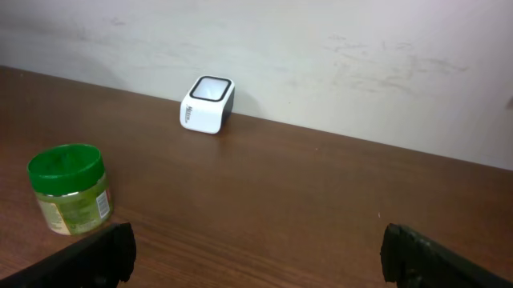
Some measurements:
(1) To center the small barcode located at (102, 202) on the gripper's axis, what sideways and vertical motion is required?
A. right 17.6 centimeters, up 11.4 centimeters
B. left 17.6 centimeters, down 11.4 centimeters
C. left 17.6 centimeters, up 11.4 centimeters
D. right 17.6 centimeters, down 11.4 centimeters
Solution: B. left 17.6 centimeters, down 11.4 centimeters
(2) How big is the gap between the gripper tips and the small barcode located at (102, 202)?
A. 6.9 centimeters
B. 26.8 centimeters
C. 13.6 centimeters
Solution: B. 26.8 centimeters
